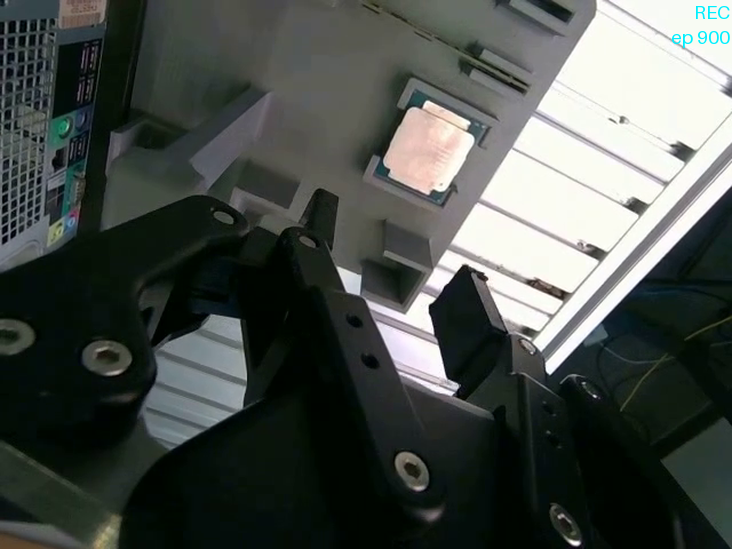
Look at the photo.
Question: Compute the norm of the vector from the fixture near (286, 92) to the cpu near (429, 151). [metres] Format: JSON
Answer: {"answer_m": 0.089}

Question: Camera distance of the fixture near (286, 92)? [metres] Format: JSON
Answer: {"answer_m": 0.260}

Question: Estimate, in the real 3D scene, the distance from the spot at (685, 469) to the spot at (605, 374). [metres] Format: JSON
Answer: {"answer_m": 0.518}

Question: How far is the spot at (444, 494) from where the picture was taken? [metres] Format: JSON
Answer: {"answer_m": 0.061}

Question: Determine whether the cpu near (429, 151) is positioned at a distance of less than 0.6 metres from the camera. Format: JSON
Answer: {"answer": true}

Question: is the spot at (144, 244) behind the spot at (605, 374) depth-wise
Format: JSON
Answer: {"answer": false}

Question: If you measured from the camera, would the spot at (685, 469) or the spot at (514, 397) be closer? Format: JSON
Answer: {"answer": "spot at (514, 397)"}

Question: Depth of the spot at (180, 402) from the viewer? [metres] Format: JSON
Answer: {"answer_m": 0.414}

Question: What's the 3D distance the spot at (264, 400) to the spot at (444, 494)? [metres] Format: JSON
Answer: {"answer_m": 0.031}

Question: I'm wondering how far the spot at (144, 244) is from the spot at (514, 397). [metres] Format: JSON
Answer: {"answer_m": 0.080}

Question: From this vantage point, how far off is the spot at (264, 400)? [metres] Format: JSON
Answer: {"answer_m": 0.074}

